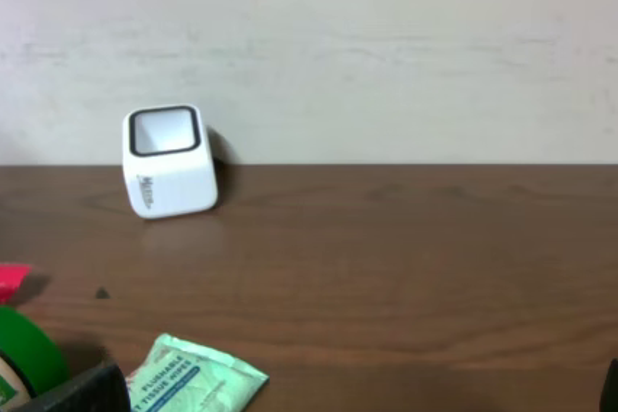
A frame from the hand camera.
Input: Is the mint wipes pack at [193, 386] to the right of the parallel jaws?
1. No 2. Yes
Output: 1
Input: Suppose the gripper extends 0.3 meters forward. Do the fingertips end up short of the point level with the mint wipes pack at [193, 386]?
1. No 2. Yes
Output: 1
